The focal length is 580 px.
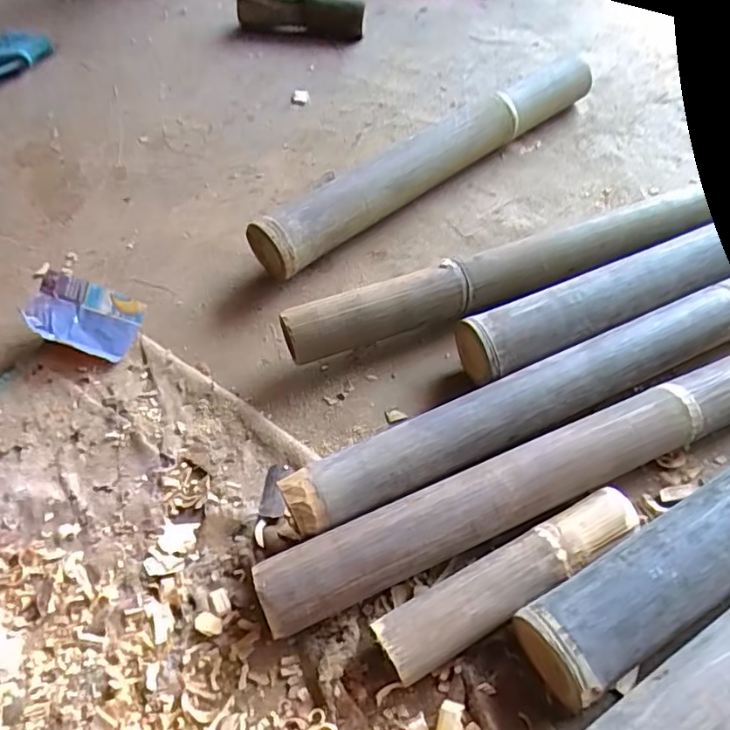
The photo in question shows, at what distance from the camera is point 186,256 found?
757 millimetres

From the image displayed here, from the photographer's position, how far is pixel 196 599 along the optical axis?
503 mm

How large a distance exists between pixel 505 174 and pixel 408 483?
527 mm

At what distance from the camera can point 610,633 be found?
40.7 cm

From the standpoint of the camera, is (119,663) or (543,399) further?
(543,399)

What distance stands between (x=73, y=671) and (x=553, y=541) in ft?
1.331

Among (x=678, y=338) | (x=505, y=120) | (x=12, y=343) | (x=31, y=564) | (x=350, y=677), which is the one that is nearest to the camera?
(x=350, y=677)

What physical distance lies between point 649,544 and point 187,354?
504 millimetres

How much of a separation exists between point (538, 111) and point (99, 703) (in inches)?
35.55

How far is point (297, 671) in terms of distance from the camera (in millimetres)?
467

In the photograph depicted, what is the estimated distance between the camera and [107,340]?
2.216 feet

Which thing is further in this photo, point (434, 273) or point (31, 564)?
point (434, 273)

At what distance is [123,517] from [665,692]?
0.464 m

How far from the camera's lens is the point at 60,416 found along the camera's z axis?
616 mm

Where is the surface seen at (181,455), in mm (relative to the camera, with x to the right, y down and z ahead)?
(-186, 91, 585)

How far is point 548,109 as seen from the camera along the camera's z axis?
2.902 ft

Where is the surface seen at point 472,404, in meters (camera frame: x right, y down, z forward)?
(0.101, 0.037, 0.541)

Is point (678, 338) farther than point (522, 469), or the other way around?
point (678, 338)

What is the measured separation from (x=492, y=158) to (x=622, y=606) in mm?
637

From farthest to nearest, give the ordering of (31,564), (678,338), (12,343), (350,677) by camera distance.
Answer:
(12,343) → (678,338) → (31,564) → (350,677)

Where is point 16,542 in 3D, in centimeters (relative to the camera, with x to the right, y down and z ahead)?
(-32.2, 16.4, 53.4)

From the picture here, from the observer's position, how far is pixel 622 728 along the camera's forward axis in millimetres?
373

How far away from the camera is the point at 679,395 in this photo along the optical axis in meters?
0.542
